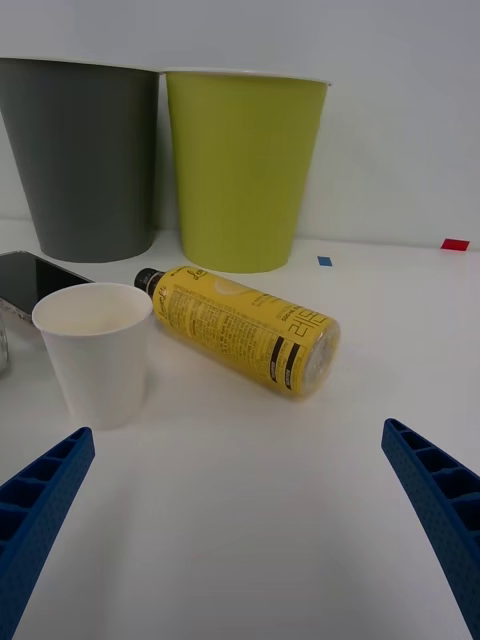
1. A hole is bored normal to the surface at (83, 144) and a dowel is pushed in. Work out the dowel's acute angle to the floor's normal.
approx. 82°
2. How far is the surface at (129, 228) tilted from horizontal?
approx. 85°
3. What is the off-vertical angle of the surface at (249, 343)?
approx. 13°
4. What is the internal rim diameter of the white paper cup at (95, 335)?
approx. 6.8 centimeters
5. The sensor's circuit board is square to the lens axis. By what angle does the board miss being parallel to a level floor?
approx. 61°
